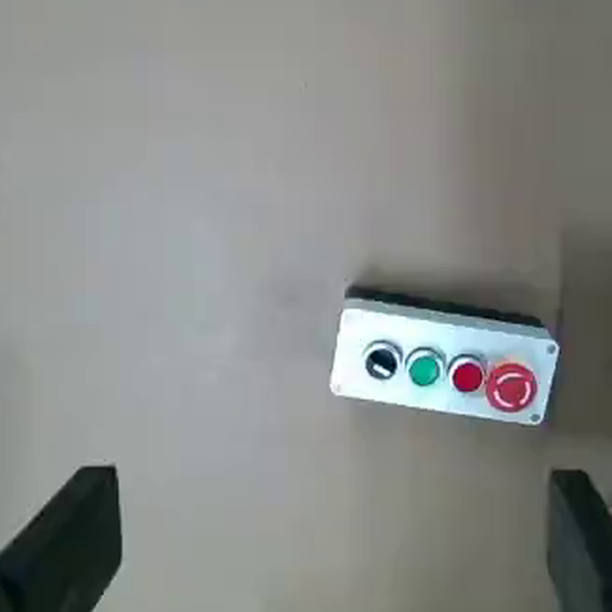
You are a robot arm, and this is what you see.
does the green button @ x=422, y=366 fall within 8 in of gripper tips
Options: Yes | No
No
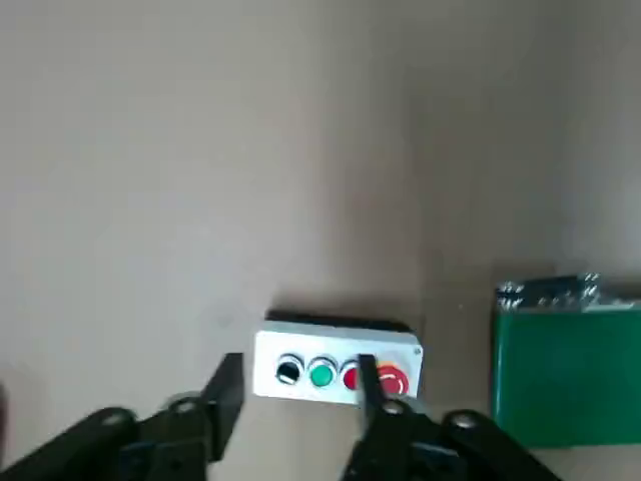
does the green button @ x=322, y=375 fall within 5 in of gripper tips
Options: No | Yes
No
